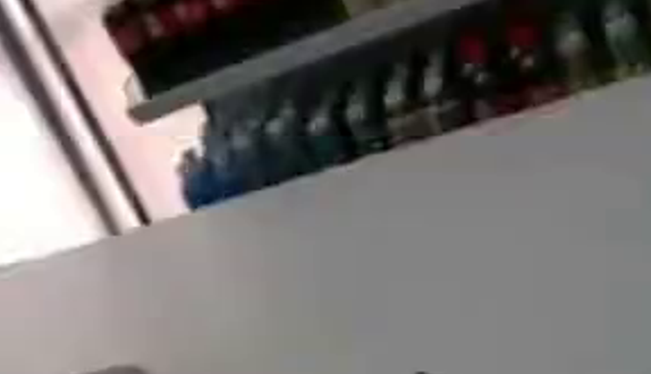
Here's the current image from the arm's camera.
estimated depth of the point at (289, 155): 1.4 m
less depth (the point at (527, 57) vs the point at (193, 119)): the point at (527, 57)
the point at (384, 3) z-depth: 1.2 m
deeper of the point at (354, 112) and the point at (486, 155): the point at (354, 112)
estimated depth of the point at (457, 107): 1.3 m
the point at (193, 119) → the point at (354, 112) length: 0.9 m
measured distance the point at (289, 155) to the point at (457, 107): 0.3 m
